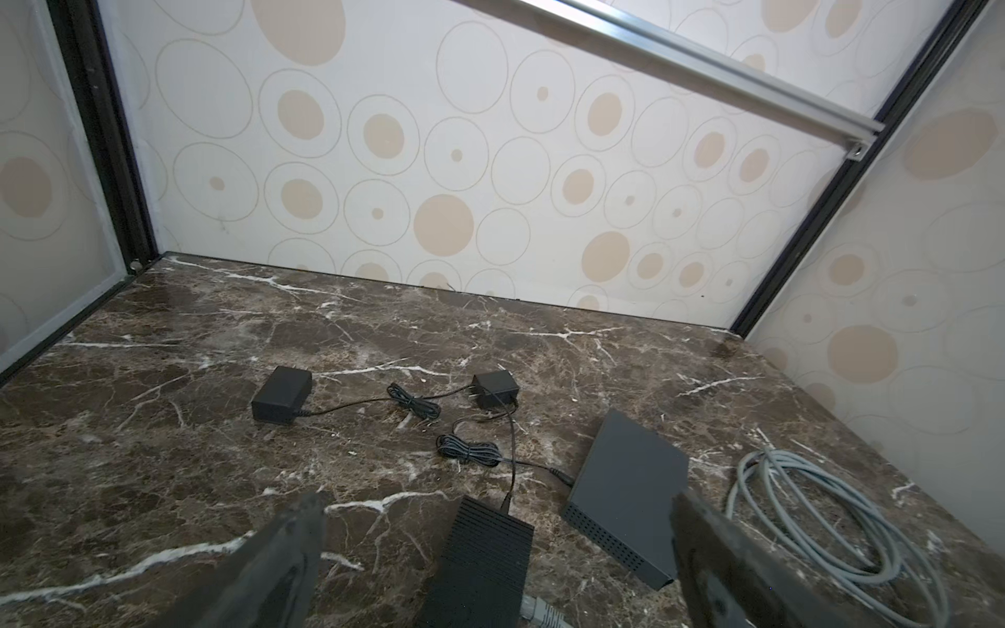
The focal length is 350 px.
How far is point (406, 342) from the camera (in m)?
0.49
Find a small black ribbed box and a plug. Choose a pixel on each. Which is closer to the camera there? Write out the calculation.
Small black ribbed box: pixel (476, 585), depth ≈ 25.8 cm
Plug: pixel (497, 389), depth ≈ 42.4 cm
Depths: 25.8 < 42.4
Closer: small black ribbed box
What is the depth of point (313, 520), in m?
0.09
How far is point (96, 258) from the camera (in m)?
0.47
